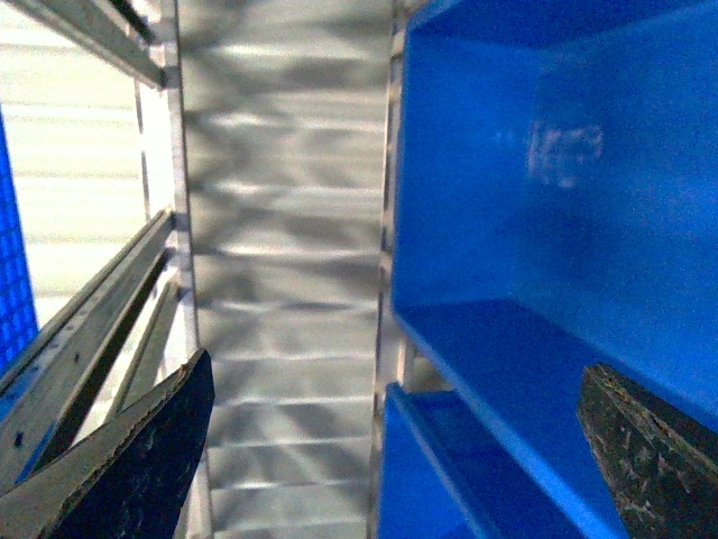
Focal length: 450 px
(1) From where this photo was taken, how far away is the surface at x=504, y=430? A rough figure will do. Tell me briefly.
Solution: The depth is 14 inches.
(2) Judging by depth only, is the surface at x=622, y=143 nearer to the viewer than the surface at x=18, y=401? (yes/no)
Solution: no
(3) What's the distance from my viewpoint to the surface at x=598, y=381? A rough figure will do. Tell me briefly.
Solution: Roughly 4 inches.
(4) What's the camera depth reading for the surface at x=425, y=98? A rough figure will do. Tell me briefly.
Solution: Roughly 22 inches.
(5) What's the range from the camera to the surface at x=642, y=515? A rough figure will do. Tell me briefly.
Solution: The camera is 3 inches from the surface at x=642, y=515.
